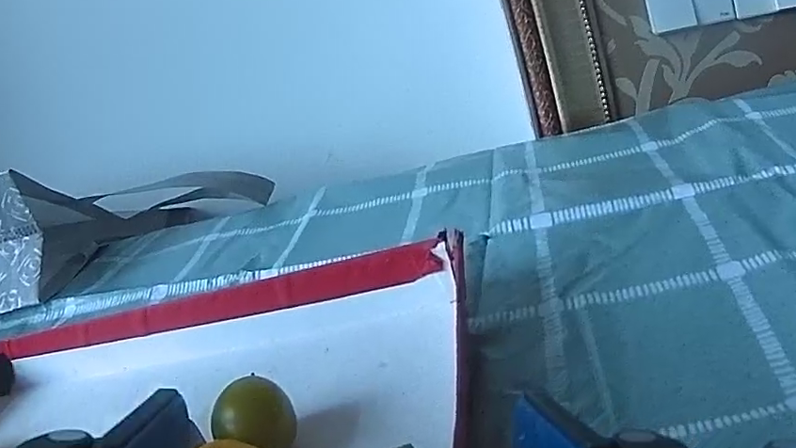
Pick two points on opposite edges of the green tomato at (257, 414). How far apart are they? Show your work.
Physical size ≈ 3.3 cm
Opposite edges: (216, 401), (296, 426)
Size in pixels = √((296 − 216)² + (426 − 401)²) = 84 px
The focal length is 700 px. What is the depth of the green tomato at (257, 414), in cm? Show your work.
Distance = focal length × physical size / size in pixels = 700 × 3.3 / 84 = 27.5 cm
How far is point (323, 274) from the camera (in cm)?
36.5
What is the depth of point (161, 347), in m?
0.388
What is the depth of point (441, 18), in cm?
68.8
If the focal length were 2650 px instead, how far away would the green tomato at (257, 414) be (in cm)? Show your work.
Distance = focal length × physical size / size in pixels = 2650 × 3.3 / 84 = 104.1 cm
